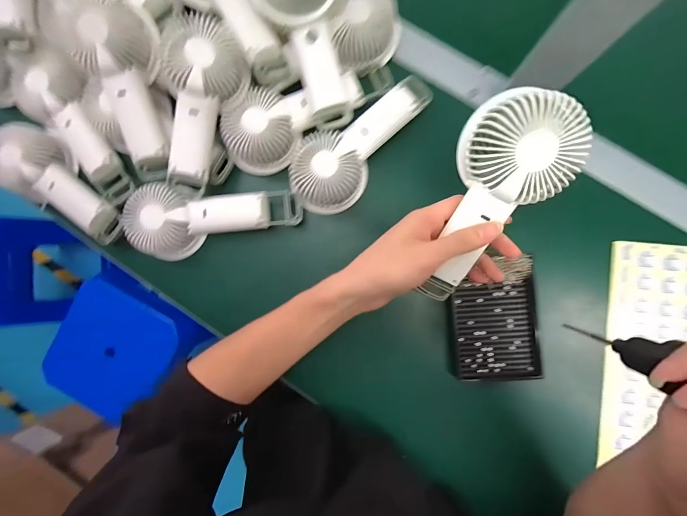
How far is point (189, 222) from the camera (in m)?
0.323
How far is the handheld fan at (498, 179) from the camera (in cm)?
25.3
